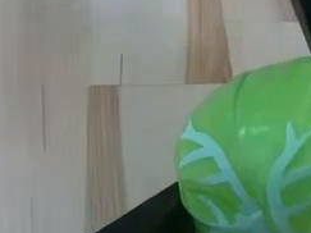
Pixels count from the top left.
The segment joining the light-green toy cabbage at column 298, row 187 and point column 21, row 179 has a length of 77 mm.
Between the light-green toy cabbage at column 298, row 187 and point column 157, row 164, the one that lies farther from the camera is point column 157, row 164.
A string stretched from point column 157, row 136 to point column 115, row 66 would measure 28 mm.
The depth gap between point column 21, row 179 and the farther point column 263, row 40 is 26 mm.
